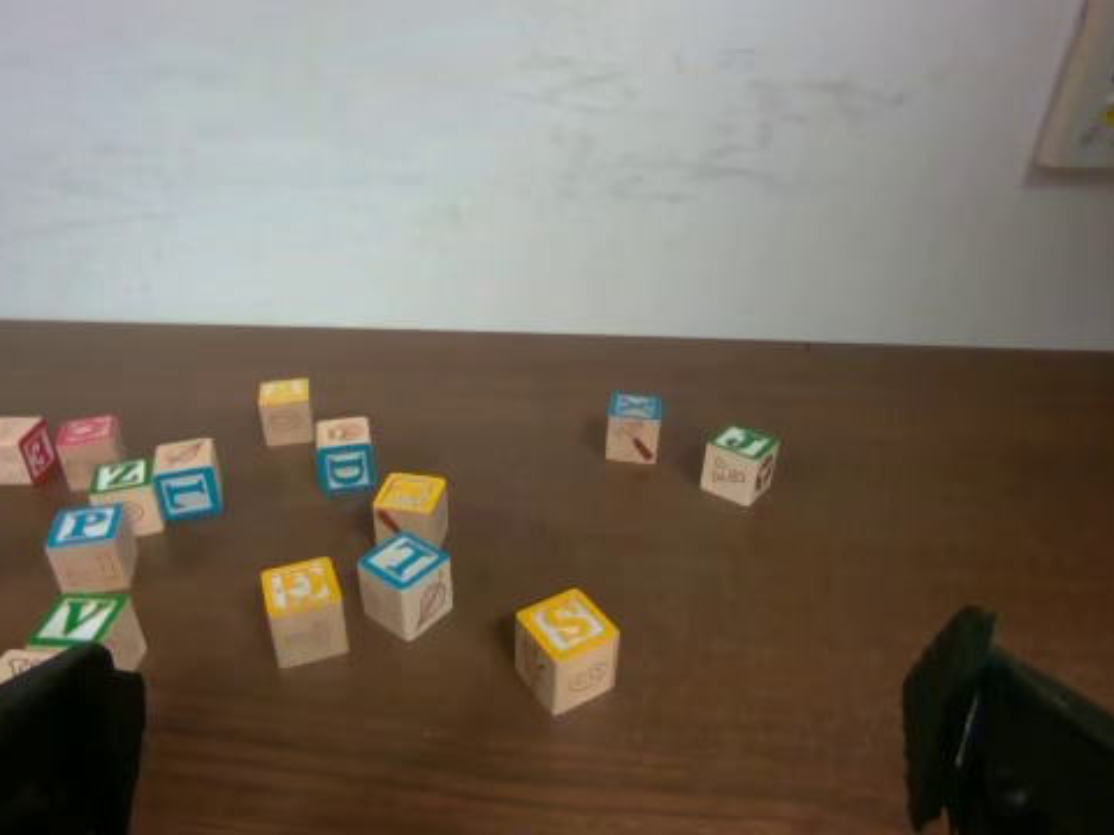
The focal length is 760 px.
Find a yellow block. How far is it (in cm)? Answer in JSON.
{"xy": [569, 625], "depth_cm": 30.1}
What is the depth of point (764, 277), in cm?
60.6
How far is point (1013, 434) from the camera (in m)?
0.494
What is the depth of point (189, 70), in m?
0.563
